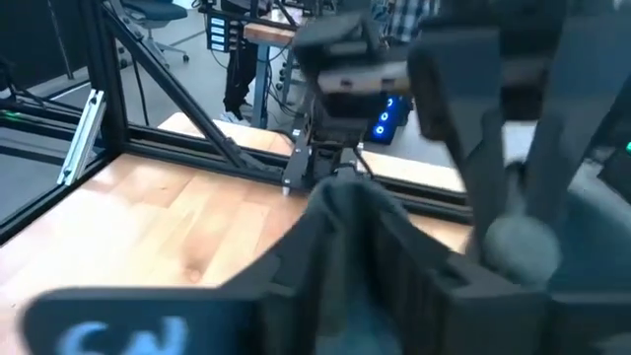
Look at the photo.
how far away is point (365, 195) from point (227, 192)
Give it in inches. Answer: 17.1
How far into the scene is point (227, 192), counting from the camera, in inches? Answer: 20.1
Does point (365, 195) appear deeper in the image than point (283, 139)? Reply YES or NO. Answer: NO
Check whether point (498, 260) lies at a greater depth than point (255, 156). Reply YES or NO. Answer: NO
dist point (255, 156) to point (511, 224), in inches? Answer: 20.4
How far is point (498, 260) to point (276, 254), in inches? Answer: 2.5
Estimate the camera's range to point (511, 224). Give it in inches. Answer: 3.6
